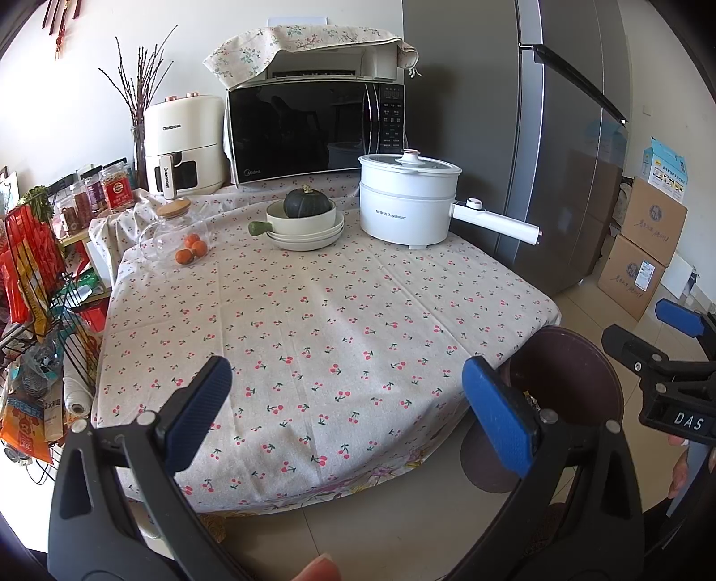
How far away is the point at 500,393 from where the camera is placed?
0.258 feet

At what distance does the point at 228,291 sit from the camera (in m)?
0.461

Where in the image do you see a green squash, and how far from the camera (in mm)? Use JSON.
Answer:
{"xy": [306, 203], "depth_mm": 550}

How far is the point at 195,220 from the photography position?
0.619 meters

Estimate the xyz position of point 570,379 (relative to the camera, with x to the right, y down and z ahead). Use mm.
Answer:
(447, 195, 384)

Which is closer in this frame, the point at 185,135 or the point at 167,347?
the point at 167,347

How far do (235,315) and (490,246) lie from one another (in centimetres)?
66.5

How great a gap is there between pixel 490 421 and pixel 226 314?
41.3cm

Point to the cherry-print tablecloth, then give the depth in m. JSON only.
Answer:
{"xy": [322, 322], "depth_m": 0.406}

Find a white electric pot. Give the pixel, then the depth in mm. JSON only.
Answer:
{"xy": [410, 201], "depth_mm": 525}

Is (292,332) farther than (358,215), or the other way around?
(358,215)

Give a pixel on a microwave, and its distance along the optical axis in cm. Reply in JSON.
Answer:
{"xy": [313, 129], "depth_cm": 60.1}

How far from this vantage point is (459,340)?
0.354m

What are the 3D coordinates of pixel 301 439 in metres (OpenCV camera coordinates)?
(-0.046, 0.166, 0.251)

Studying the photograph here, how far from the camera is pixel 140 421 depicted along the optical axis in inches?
2.31

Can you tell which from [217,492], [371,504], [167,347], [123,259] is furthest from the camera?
[123,259]

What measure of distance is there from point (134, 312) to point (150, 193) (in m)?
0.423

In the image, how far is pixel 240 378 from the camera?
0.314 m

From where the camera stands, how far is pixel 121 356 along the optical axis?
1.030 feet

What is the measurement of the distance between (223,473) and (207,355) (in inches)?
6.84

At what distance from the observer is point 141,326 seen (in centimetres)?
37.5
